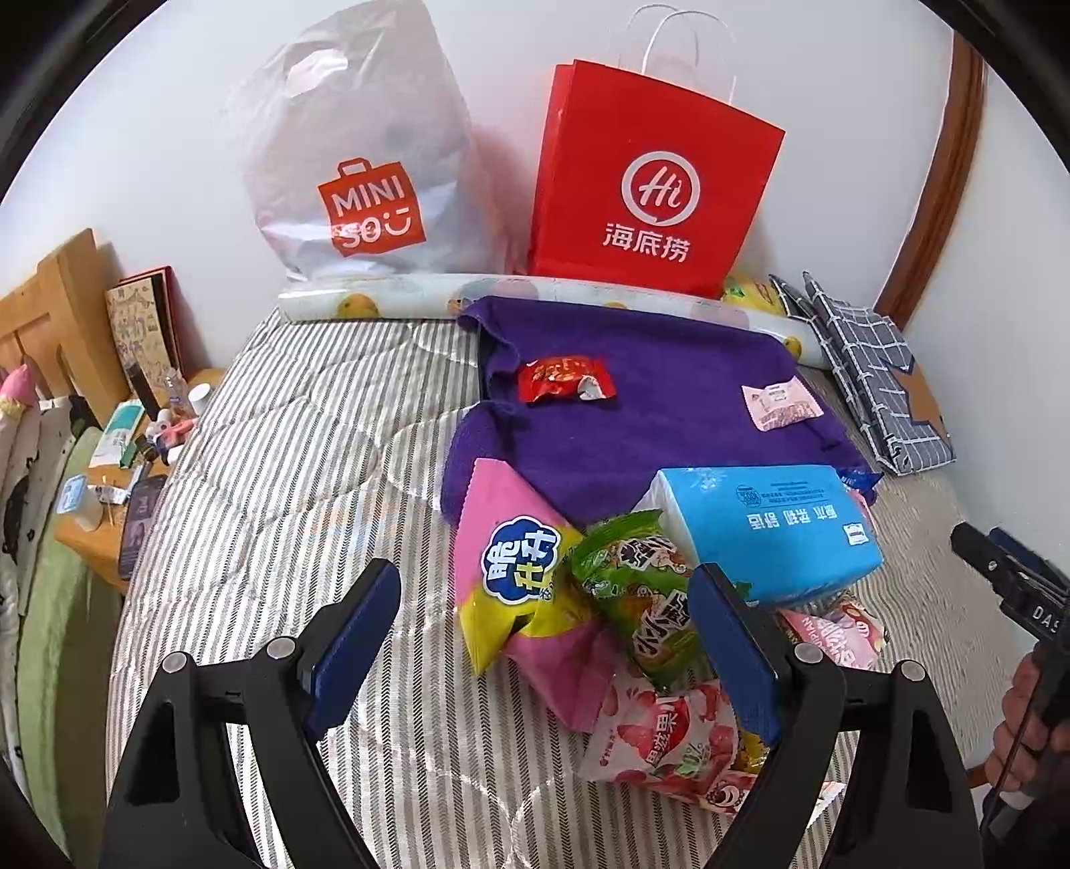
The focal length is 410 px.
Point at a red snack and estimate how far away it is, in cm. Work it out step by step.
Position in the image: (567, 378)
Endpoints: (516, 381), (610, 376)
Size in the image = sqrt((610 - 516)**2 + (381 - 376)**2) = 94 px
Actual size ~ 7.1 cm
Depth = focal length * actual size / size in the image = 410 * 7.1 / 94 = 31.0 cm
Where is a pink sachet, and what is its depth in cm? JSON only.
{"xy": [780, 397], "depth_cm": 35.2}
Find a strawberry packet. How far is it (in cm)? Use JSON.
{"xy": [663, 742], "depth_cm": 14.3}
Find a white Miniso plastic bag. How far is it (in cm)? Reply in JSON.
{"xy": [362, 160], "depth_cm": 25.7}
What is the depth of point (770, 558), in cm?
18.5
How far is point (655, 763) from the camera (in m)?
0.137
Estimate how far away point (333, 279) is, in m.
0.334
